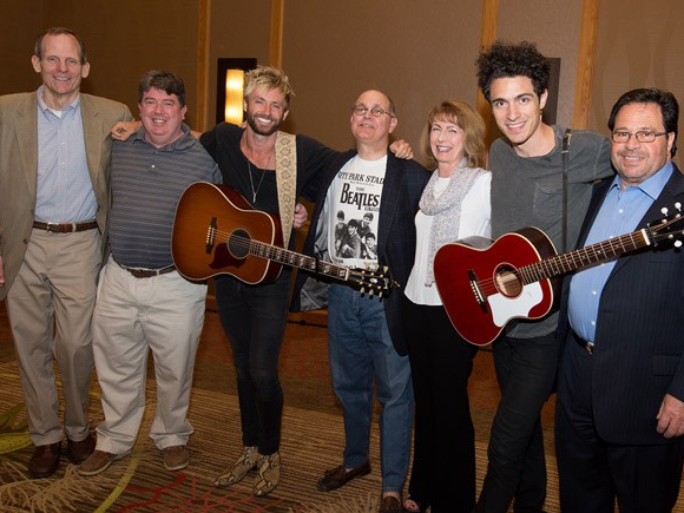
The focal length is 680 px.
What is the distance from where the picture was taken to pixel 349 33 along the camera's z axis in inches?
248

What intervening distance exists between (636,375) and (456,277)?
0.71 metres

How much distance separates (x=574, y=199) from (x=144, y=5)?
236 inches

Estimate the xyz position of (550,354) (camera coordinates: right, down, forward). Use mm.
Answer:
(719, 338, 2354)

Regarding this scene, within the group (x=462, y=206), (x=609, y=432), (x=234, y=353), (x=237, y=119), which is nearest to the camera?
(x=609, y=432)

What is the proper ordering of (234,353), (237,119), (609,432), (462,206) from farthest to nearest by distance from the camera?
(237,119), (234,353), (462,206), (609,432)

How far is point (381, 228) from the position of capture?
2.72 m

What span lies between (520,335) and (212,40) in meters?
5.36

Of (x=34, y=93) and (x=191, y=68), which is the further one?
(x=191, y=68)

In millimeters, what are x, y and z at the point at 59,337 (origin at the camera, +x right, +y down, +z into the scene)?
(-1305, 376, 3165)

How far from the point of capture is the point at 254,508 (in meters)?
2.91

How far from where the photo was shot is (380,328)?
9.17ft

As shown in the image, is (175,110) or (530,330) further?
(175,110)

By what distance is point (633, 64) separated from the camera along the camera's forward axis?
18.0ft

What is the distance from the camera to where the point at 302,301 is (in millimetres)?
3064

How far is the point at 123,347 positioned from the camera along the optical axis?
10.3 feet

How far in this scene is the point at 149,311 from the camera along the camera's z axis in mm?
3100

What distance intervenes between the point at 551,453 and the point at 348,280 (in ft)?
5.74

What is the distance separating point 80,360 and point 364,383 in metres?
1.33

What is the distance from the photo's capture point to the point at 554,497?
3148 mm

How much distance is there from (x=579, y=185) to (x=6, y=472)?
9.09 ft

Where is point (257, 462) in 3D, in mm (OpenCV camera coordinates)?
(-387, 948, 3141)
